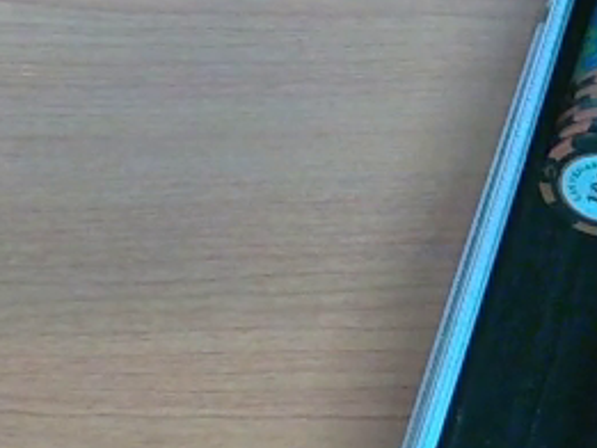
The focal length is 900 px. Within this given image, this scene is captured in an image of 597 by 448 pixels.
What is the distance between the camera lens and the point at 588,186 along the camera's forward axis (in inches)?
11.36

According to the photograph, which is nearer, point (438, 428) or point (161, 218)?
point (438, 428)

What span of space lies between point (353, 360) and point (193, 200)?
0.073m

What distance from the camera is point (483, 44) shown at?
33.3cm

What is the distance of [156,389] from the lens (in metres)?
0.271

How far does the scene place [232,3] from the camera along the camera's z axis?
12.91 inches

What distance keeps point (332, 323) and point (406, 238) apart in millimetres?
39

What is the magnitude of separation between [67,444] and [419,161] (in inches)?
5.87

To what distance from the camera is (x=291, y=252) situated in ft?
0.962

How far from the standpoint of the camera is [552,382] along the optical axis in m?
0.279

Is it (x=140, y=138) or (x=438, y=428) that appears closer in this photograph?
(x=438, y=428)

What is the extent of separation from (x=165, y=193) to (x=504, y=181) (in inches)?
4.21

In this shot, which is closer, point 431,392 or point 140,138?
point 431,392

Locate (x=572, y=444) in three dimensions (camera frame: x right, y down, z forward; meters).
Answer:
(0.079, 0.064, 0.271)

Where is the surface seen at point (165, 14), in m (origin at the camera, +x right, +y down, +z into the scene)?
(-0.048, -0.076, 0.323)

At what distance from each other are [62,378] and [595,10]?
0.688 feet

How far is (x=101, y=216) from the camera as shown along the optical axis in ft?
0.952

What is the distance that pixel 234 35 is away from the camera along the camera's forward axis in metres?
0.323

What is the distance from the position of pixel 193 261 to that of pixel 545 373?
0.371 ft

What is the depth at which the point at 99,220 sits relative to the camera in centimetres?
28.9

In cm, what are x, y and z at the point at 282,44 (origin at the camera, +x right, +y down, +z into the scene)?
(-0.6, -6.4, 32.3)
